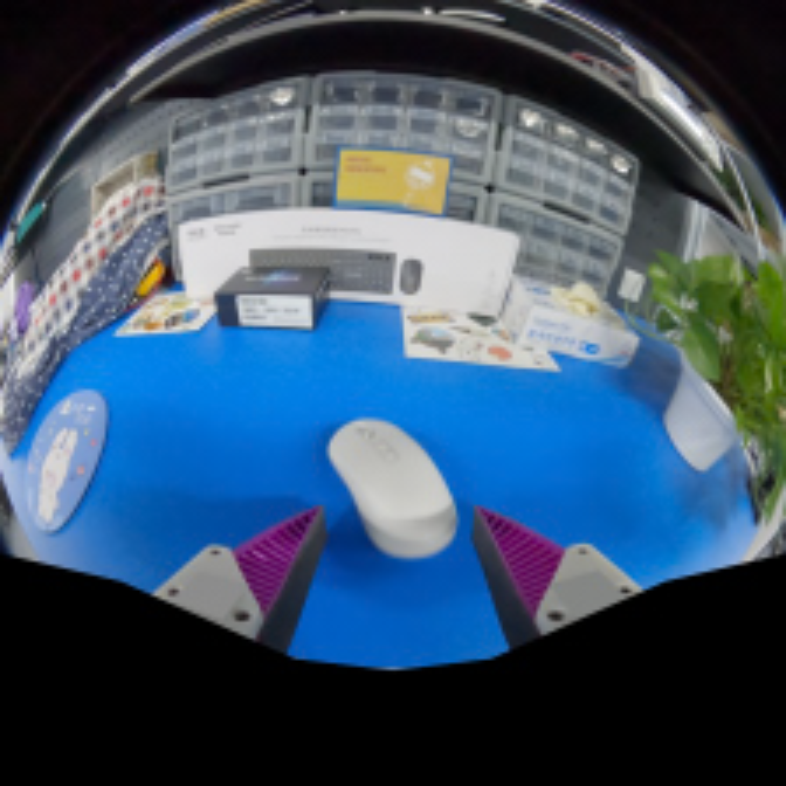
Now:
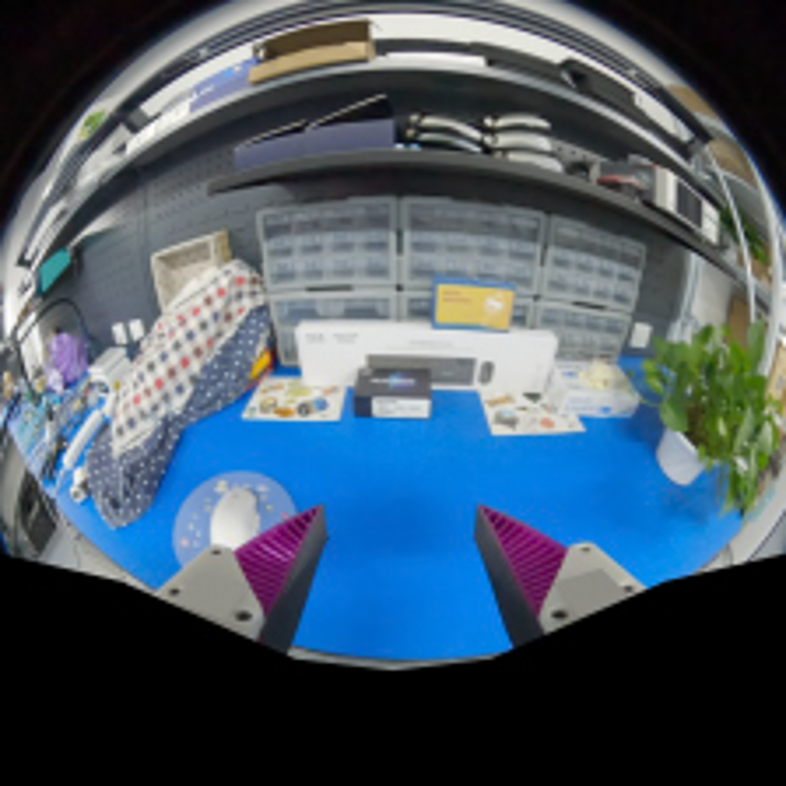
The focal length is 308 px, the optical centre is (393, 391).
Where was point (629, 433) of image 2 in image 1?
[625, 386]
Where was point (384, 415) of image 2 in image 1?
[253, 323]
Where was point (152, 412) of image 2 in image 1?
[46, 332]
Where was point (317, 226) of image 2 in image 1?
[223, 117]
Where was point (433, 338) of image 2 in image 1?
[333, 223]
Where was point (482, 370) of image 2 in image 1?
[405, 271]
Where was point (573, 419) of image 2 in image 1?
[541, 353]
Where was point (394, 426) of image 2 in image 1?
[268, 339]
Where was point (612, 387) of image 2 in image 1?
[600, 317]
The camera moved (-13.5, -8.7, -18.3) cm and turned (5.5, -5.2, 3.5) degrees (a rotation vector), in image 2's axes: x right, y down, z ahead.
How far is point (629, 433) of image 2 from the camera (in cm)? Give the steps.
Match in image 1: (625, 386)
Lens distortion: too large to triangulate
Estimated depth ≈ 51.7 cm
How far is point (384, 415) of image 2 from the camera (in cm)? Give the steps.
Match in image 1: (253, 323)
Lens distortion: too large to triangulate
Estimated depth ≈ 57.3 cm
